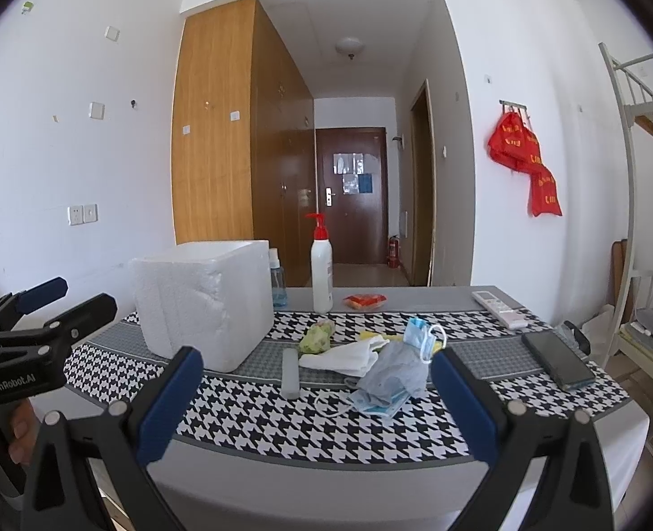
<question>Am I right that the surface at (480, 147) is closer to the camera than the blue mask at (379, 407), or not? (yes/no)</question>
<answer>no</answer>
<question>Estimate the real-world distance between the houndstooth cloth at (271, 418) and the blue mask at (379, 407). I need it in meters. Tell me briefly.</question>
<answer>That's roughly 0.12 m.</answer>
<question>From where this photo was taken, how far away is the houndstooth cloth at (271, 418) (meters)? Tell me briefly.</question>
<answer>0.27 m from the camera.</answer>
